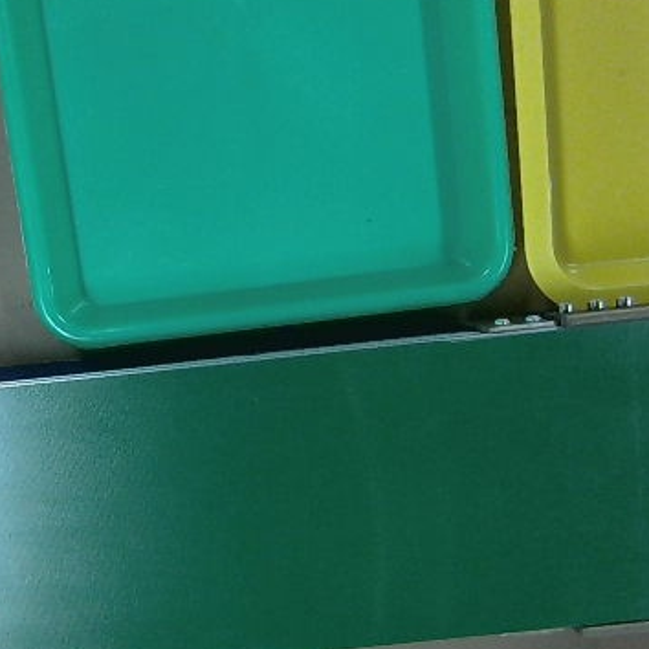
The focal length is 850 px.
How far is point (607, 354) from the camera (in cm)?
40.4
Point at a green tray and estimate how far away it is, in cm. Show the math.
Pixel: (259, 134)
Endpoints: (12, 147), (500, 106)
Apparent size = sqrt((500 - 12)**2 + (147 - 106)**2) = 490 px
Real size ~ 24.9 cm
Depth = focal length * real size / apparent size = 850 * 24.9 / 490 = 43.2 cm
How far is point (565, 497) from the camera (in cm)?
41.3
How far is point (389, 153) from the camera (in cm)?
45.9
